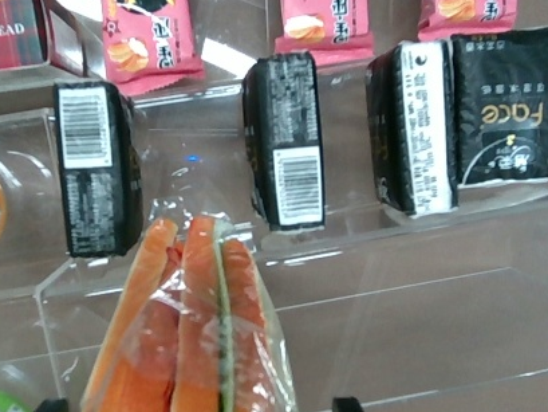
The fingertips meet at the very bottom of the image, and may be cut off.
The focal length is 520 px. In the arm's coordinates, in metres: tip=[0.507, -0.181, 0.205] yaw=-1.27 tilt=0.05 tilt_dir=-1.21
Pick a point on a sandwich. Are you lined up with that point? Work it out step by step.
Sandwich: at (192, 392)
Spot straight below the gripper: (205, 409)
Offset right in the image ≈ -0.002 m
Offset up in the image ≈ 0.013 m
Image right, in the arm's axes = (cos(yaw), sin(yaw)) = (cos(-1.27), sin(-1.27)) = (0.296, -0.955)
Image up, in the arm's axes = (-sin(yaw), cos(yaw)) = (0.955, 0.296)
Move = offset right · image right + offset up · image up = -0.002 · (0.296, -0.955) + 0.013 · (0.955, 0.296) = (0.012, 0.006) m
Goal = tip + move = (0.507, -0.181) + (0.012, 0.006) = (0.519, -0.175) m
Length of the move = √(0.012² + 0.006²) = 0.013 m
Lined up (within 0.02 m)? 0.013 < 0.02, so yes
